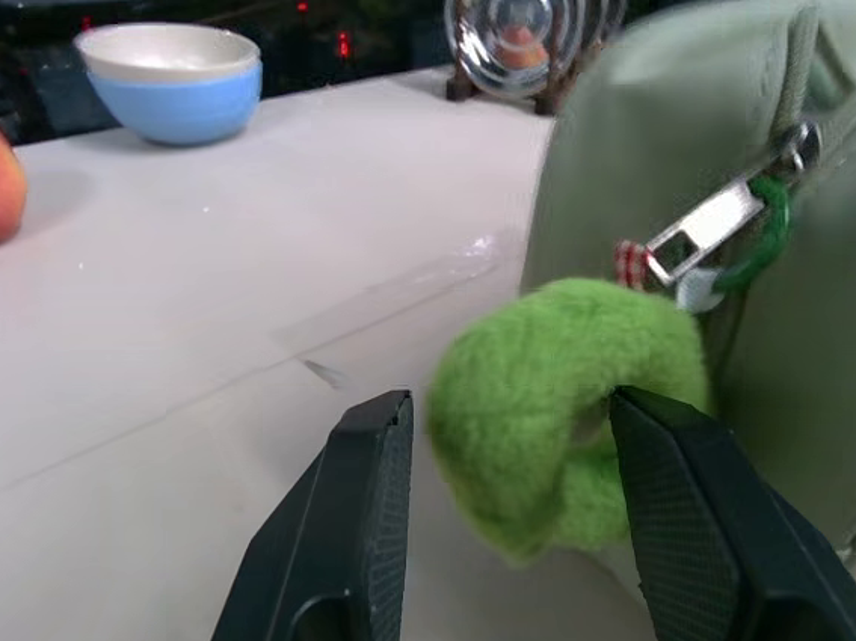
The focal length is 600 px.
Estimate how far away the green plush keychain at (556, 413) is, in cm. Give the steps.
Physical size ≈ 4.9 cm
Endpoints: (477, 533), (638, 290)
Apparent size = √((638 - 477)² + (533 - 290)²) = 291 px
Distance from the camera = focal length · physical size / apparent size = 600 · 4.9 / 291 = 10.1 cm
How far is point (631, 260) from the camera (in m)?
0.107
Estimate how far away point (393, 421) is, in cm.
9.4
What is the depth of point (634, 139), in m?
0.114
